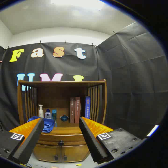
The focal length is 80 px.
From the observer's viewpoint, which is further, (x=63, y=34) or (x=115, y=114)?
(x=63, y=34)

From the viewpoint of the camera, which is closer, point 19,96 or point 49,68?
point 19,96

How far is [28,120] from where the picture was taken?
353mm

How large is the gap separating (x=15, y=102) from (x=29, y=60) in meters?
0.84

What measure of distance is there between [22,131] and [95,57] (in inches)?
59.98

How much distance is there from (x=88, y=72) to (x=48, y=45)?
3.168 feet

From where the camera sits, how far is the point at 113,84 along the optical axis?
1.07 meters

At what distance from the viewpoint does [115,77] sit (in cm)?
105.9

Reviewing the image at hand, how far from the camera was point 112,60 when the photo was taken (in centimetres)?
115.3

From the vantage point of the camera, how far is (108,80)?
1.16 meters

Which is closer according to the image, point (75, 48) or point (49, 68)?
point (49, 68)

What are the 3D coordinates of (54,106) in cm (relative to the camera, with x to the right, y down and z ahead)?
(-28.7, 25.7, 69.6)

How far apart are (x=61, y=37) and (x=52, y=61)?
85.8cm

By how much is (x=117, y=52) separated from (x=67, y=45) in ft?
3.14

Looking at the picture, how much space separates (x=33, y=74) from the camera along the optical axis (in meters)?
0.97

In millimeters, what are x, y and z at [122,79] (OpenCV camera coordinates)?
(534, -67, 955)

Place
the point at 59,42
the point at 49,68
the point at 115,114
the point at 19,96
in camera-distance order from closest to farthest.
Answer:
1. the point at 19,96
2. the point at 115,114
3. the point at 49,68
4. the point at 59,42

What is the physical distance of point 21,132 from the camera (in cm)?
5.3

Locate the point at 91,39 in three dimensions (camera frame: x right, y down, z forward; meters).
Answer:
(0.289, -1.244, 1.581)

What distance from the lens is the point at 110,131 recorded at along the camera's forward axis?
0.07 metres

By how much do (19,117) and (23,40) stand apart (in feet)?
6.13

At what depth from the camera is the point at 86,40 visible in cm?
153.4

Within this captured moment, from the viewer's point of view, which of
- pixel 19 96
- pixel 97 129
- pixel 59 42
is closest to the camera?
pixel 97 129
